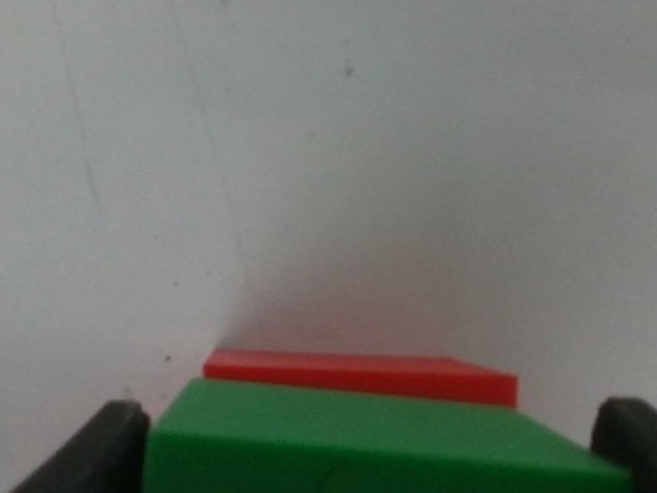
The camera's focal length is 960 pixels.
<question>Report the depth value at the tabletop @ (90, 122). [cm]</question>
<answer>19.6 centimetres</answer>
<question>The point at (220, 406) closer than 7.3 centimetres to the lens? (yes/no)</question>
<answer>no</answer>
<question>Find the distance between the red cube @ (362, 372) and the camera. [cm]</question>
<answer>19.3 centimetres</answer>
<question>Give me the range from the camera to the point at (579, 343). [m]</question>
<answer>0.206 metres</answer>
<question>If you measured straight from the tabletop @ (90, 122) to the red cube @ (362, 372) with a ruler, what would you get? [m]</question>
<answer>0.075 metres</answer>
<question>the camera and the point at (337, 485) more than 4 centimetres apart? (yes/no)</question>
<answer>yes</answer>
